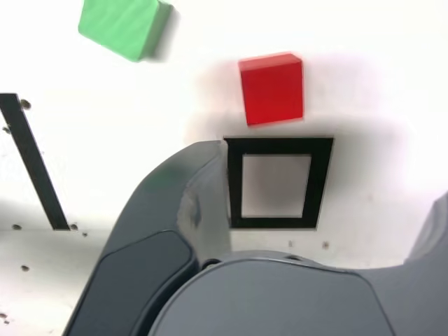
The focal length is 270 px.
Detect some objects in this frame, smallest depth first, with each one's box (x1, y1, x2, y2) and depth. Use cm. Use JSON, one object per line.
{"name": "green cube", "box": [78, 0, 172, 62], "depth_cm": 16.4}
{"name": "red cube", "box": [239, 53, 304, 126], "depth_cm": 18.2}

